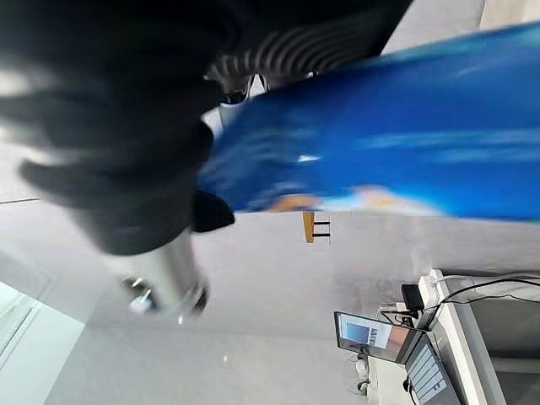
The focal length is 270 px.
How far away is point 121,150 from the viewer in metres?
0.077

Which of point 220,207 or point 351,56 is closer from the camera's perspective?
point 351,56

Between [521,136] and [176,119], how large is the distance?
84 millimetres

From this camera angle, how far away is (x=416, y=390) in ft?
2.902

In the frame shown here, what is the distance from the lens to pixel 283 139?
11.7cm

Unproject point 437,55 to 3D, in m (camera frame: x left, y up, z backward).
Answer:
(-0.041, 0.036, -0.060)

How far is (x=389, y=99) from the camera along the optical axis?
8.1 centimetres

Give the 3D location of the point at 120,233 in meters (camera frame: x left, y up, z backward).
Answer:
(0.059, -0.008, -0.114)

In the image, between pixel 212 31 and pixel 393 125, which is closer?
pixel 212 31

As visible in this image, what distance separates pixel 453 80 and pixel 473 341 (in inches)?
35.02

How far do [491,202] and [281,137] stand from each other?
3.12 inches

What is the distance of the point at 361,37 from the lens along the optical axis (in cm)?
7.2

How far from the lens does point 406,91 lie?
0.070m

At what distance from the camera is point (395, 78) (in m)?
0.067

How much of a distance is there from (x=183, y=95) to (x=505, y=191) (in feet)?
0.309

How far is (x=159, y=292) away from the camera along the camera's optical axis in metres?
0.165

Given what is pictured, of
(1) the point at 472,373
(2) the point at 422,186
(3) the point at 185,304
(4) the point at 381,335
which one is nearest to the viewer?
(2) the point at 422,186
